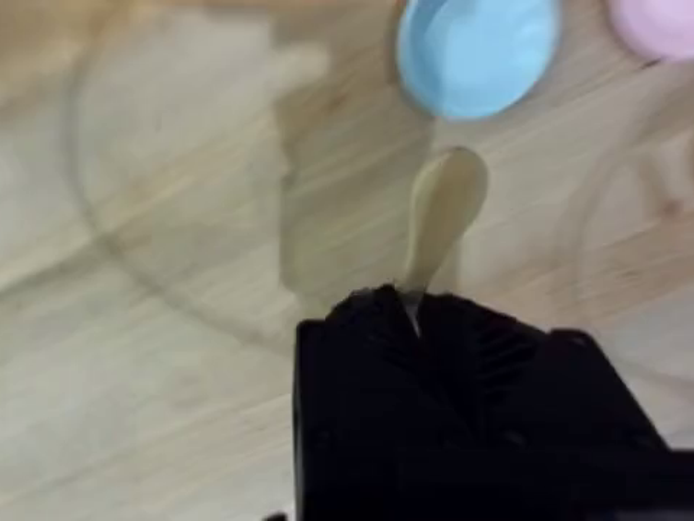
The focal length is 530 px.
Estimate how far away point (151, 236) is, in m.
0.322
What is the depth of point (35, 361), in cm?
35.1
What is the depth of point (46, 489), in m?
0.384
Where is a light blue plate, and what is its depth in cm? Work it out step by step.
Position in the image: (474, 44)
Edges: (398, 60), (551, 60)
Apparent size = 551 - 398 = 153 px
Actual size ≈ 7.9 cm
Distance from the camera = focal length * actual size / apparent size = 530 * 7.9 / 153 = 27.4 cm
